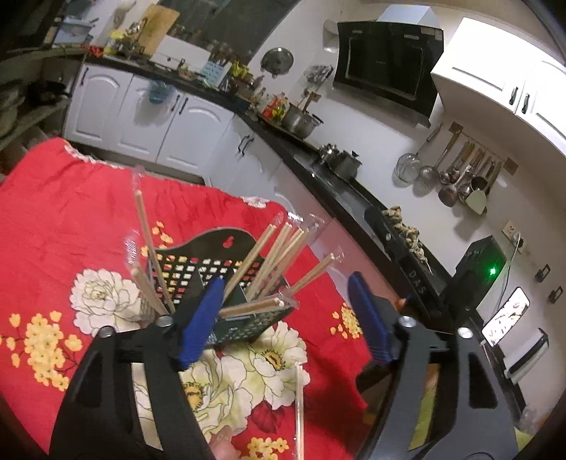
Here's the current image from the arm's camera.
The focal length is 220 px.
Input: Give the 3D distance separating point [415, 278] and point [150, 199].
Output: 18.6 inches.
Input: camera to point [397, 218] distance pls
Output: 34.0 inches.
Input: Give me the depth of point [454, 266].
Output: 29.9 inches.
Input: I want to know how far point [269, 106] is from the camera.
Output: 64.9 inches.
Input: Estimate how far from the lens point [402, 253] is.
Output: 6.3 inches.
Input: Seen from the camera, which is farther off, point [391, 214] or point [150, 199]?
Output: Point [391, 214].
